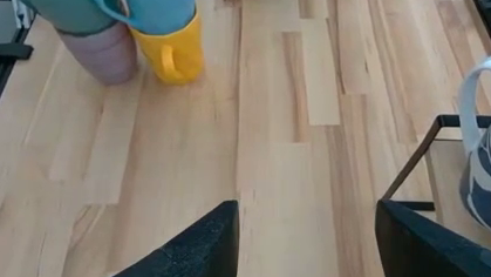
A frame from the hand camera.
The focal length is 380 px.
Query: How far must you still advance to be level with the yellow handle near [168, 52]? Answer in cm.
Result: 37.7 centimetres.
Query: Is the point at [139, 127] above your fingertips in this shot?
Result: Yes.
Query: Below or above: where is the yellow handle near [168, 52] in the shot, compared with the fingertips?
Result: Above.
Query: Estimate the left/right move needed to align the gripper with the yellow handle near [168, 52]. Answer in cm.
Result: 13.9 centimetres to the left.
